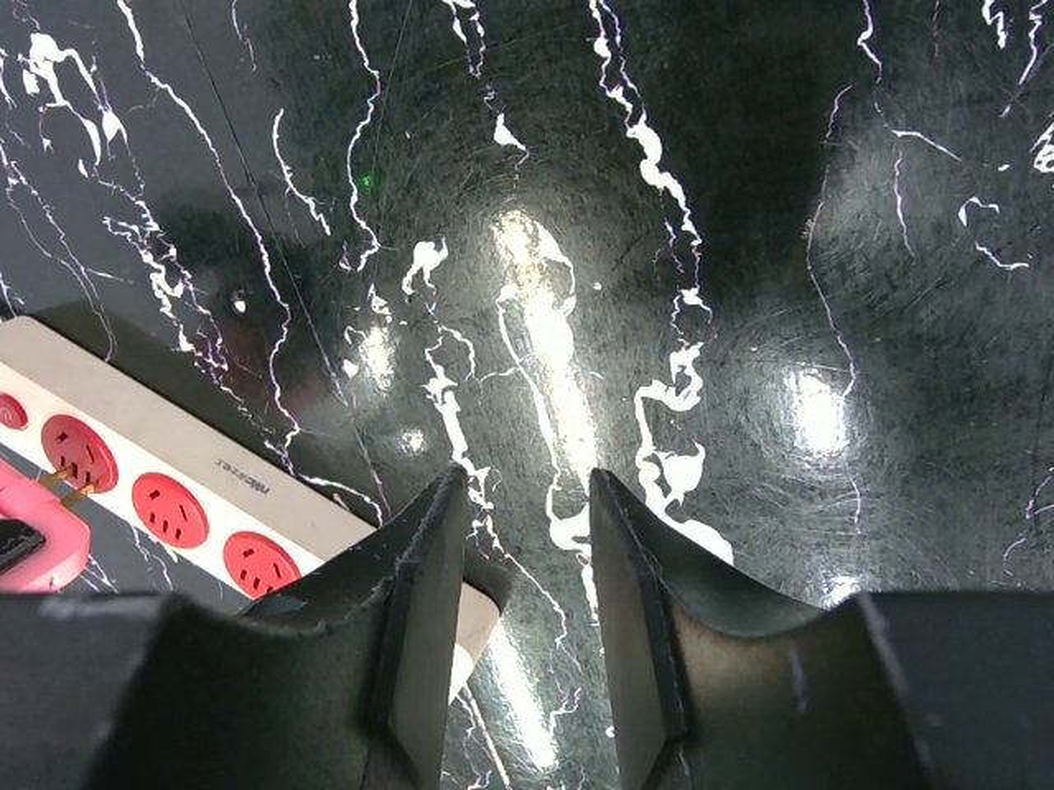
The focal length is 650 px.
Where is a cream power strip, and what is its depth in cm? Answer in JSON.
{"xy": [218, 506], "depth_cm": 25.1}
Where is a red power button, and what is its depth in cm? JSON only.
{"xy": [12, 415], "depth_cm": 26.3}
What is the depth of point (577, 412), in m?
0.218
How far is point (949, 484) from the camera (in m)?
0.190
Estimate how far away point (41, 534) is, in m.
0.231
